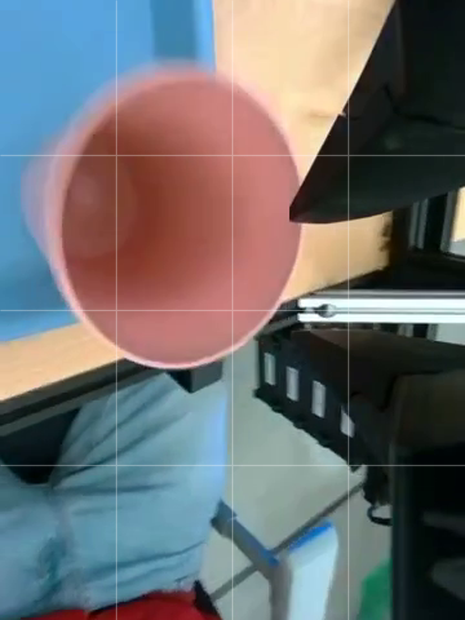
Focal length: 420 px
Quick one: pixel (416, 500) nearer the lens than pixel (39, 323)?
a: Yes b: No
a

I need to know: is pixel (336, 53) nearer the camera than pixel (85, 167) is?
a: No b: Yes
a

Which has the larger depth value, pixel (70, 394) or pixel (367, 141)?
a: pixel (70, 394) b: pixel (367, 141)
a

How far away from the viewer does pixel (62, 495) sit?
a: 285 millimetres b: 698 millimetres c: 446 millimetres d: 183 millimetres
c

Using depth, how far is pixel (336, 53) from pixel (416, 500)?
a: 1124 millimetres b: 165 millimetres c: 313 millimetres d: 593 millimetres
c

